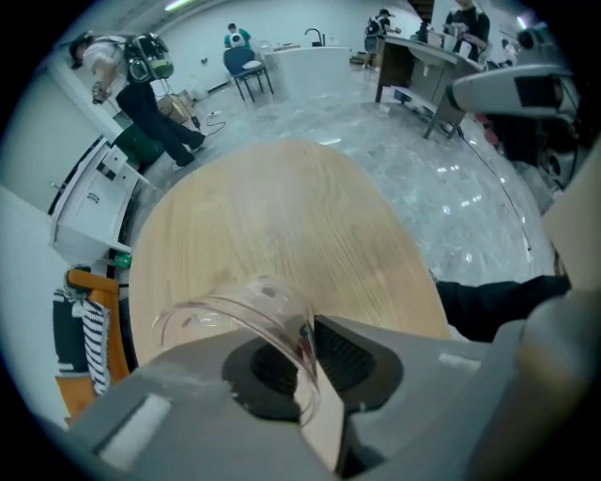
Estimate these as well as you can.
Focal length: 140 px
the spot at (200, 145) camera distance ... 101 cm.
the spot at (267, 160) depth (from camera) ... 20 cm.
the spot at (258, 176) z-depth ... 19 cm.
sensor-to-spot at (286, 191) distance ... 18 cm.
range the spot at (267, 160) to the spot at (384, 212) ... 19 cm.
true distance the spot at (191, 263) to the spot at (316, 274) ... 16 cm.
